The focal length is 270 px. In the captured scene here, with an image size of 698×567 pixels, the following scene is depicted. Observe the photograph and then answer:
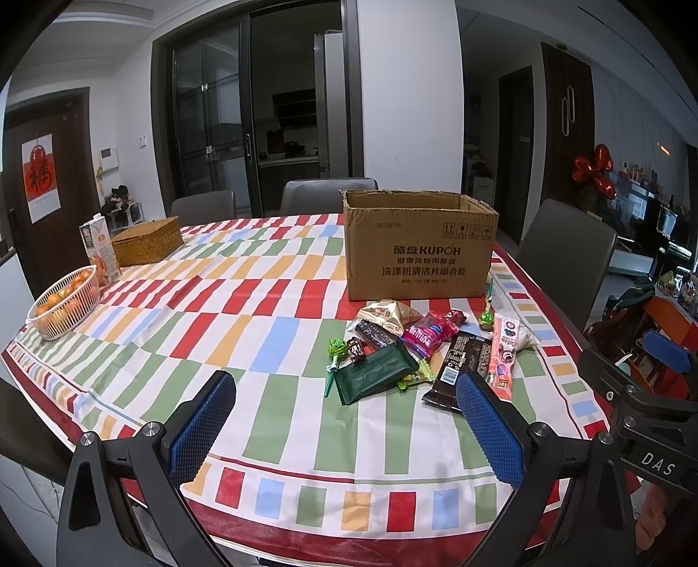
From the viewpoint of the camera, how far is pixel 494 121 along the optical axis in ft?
8.724

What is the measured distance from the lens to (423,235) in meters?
0.359

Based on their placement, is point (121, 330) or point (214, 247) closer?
point (121, 330)

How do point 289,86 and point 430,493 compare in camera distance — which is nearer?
point 430,493

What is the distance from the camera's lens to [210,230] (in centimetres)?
83.9

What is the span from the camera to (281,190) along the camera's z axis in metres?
3.486

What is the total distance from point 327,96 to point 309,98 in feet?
6.669

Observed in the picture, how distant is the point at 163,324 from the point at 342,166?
1.516 m

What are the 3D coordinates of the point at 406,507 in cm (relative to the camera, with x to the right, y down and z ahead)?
(5.0, 17.3, 16.6)

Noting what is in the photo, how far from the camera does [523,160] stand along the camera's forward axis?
7.448 feet

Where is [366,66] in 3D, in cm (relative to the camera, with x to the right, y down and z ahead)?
(11.8, -129.6, 109.7)

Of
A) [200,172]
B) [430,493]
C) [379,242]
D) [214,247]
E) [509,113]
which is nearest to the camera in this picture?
[430,493]

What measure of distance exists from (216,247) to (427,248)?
57.6 cm

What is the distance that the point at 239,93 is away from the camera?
1.313 metres

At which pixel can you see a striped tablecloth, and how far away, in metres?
(271, 314), 0.406 metres

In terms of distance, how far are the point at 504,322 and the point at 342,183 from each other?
808 mm

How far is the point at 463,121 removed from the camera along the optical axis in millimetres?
1203

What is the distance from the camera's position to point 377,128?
1.308 metres
